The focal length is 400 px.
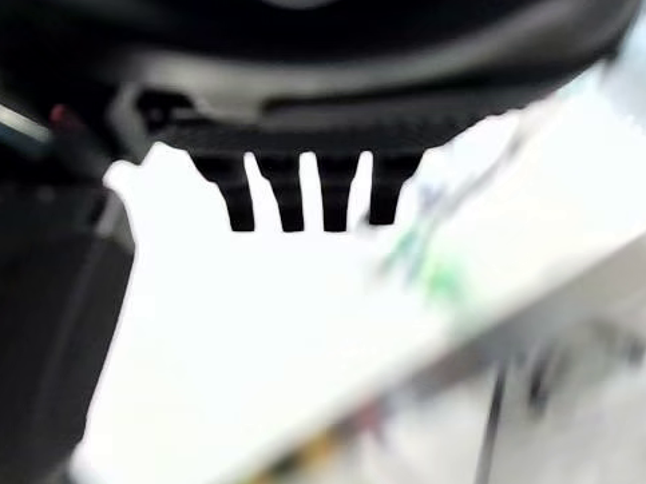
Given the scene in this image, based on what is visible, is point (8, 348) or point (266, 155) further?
point (266, 155)

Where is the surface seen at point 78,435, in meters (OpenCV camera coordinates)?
(-0.043, 0.034, 0.071)

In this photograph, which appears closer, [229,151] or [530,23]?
[530,23]

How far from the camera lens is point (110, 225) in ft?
0.208

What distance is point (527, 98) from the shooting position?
0.062 metres

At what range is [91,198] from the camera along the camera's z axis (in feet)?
0.201

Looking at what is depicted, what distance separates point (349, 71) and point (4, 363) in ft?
0.200

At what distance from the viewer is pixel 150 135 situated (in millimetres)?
65

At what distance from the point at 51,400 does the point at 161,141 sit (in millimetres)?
44

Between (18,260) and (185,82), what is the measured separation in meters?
0.032

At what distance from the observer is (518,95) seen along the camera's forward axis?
0.062 m

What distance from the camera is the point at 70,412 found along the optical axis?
66 mm

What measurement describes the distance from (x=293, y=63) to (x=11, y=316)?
5.0 cm

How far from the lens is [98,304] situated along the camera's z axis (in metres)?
0.064

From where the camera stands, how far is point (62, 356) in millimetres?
61

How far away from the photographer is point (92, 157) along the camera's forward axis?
0.064 meters

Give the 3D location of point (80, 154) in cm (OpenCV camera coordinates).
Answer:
(-3.7, -1.3, 6.2)

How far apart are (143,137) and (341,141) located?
3.3cm

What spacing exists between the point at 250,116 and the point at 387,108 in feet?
0.071

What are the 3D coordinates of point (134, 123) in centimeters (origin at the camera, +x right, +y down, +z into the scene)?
(-2.9, -1.8, 6.3)
